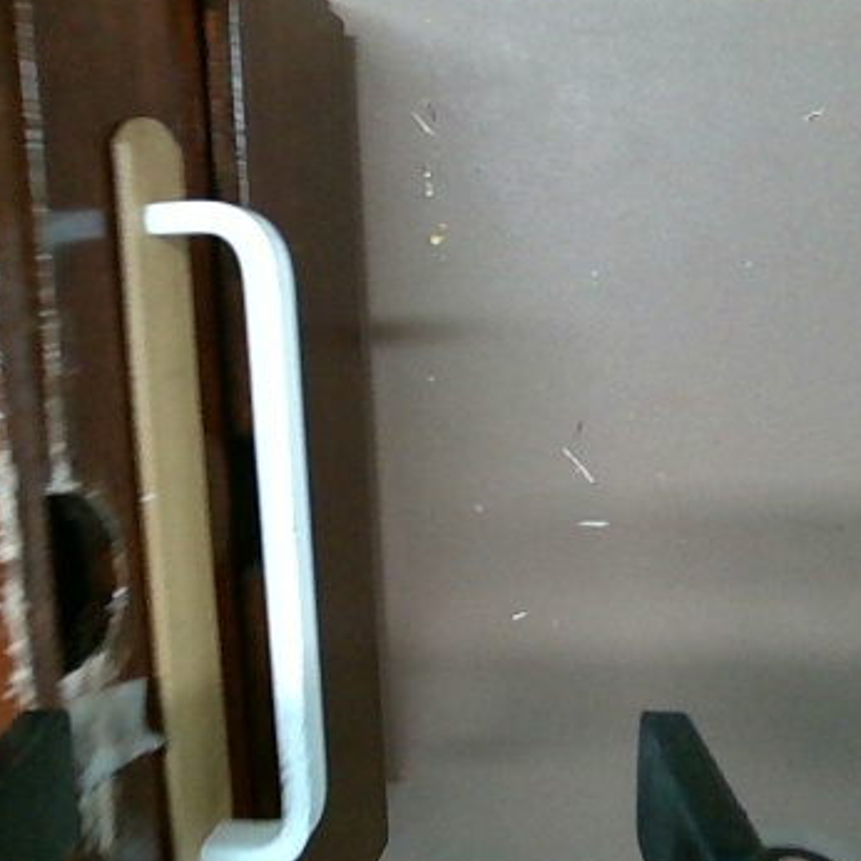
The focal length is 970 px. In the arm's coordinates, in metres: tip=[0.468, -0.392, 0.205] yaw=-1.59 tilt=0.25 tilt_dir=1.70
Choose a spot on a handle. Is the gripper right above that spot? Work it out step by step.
Handle: at (272, 511)
Going straight down, the gripper lands at: (527, 463)
Error right in the picture ≈ -0.036 m
Error up in the picture ≈ 0.024 m (as if seen from straight overhead; perspective puts the point's pixel below the landing spot)
Picture right, in the arm's axes = (cos(yaw), sin(yaw)) = (cos(-1.59), sin(-1.59)) = (-0.019, -1.000)
Picture up, in the arm's axes = (-sin(yaw), cos(yaw)) = (1.000, -0.019)
Move = error right × picture right + error up × picture up = -0.036 × (-0.019, -1.000) + 0.024 × (1.000, -0.019) = (0.025, 0.036) m
New position = tip + move = (0.468, -0.392) + (0.025, 0.036) = (0.493, -0.356) m
Distance to move = √(0.025² + 0.036²) = 0.044 m
Lined up (within 0.02 m)? 0.044 ≥ 0.02, so no
